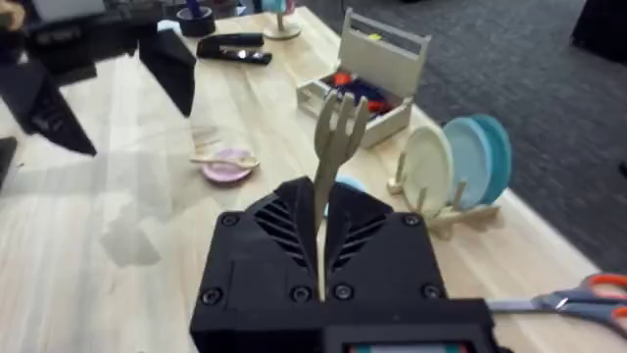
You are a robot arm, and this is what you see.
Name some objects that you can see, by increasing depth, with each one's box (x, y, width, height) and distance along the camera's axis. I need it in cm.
1. scissors: [488, 273, 139, 66], 37.1 cm
2. light blue plate: [470, 114, 42, 90], 41.0 cm
3. light blue plate: [443, 118, 50, 91], 41.8 cm
4. cream plate: [403, 126, 50, 91], 44.0 cm
5. wooden dish rack: [387, 152, 113, 88], 46.0 cm
6. pink plate: [203, 149, 49, 34], 55.1 cm
7. wooden spoon: [190, 155, 70, 15], 57.2 cm
8. wooden box: [297, 9, 133, 138], 60.0 cm
9. black stapler: [197, 33, 75, 32], 84.7 cm
10. black tape roll: [176, 7, 40, 30], 93.8 cm

